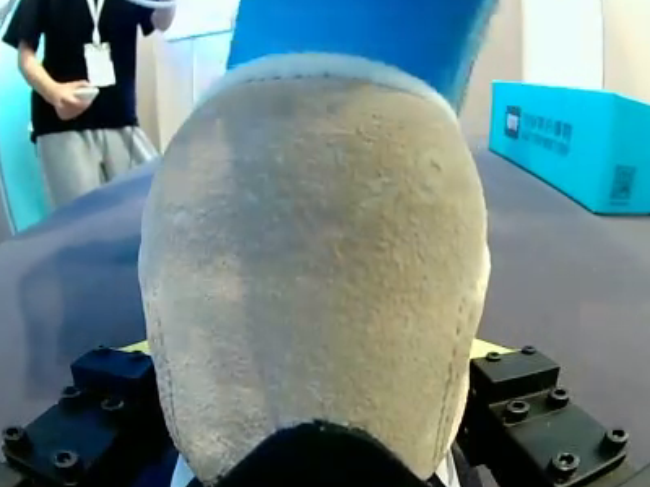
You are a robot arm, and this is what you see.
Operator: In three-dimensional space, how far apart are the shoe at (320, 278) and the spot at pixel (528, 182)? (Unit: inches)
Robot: about 18.4in
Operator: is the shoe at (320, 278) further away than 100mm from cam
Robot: no
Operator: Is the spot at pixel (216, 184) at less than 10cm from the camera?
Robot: yes
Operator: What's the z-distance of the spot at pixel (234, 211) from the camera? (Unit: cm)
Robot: about 6.0cm
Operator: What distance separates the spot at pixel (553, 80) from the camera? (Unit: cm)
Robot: about 132.6cm
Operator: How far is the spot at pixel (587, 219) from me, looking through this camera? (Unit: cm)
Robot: about 29.4cm
